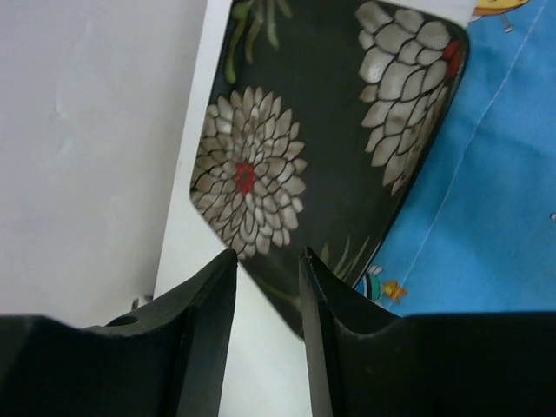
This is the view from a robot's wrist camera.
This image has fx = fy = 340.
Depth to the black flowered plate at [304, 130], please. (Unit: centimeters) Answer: 23.1 cm.
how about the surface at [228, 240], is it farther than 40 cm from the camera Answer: No.
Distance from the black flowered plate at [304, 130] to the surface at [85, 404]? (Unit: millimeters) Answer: 208 mm.
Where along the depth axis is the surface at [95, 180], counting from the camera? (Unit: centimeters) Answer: 38.1 cm.
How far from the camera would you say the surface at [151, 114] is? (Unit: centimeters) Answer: 37.9 cm.
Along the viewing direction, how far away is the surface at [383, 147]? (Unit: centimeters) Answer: 18.1 cm.
